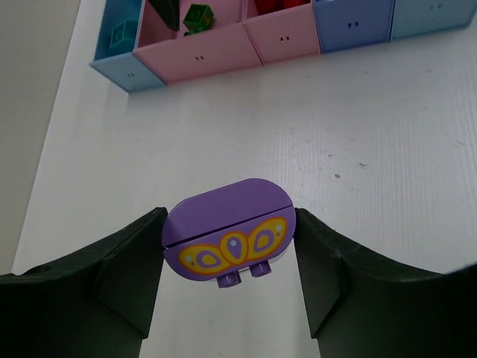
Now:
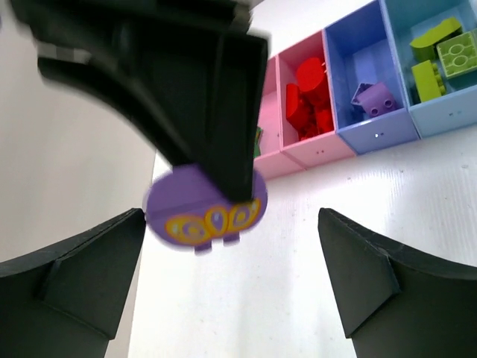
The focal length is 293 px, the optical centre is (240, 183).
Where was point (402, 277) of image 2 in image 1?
on the gripper
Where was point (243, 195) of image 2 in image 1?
moved
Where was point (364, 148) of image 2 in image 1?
[332, 43]
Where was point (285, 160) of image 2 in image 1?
[244, 43]
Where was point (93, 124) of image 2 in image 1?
out of view
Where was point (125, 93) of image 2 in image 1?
moved
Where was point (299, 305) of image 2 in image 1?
hidden
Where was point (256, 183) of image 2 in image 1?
moved
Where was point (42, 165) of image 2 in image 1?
out of view
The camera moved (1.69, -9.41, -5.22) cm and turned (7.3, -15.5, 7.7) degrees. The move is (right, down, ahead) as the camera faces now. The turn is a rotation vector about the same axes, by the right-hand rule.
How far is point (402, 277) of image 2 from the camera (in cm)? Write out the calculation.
In image 1: it moves with the camera, so can't triangulate
Depth ≈ 6.8 cm
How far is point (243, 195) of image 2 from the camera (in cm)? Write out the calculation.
In image 1: it moved, so can't triangulate
Depth ≈ 14.8 cm
